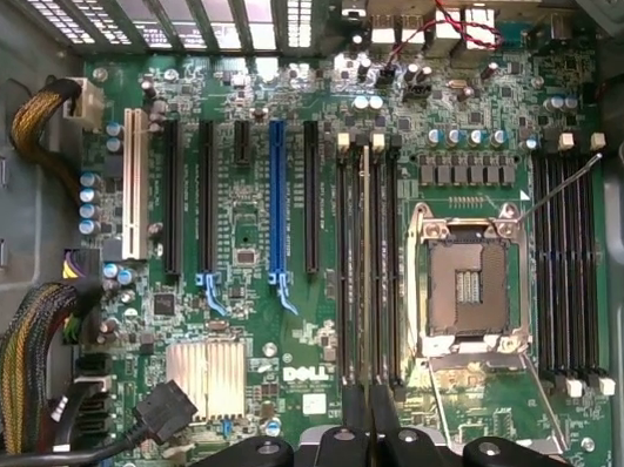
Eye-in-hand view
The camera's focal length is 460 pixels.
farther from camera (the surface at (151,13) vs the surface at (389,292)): the surface at (389,292)
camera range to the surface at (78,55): 11 in
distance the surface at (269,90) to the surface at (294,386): 7 in
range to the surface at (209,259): 11 in
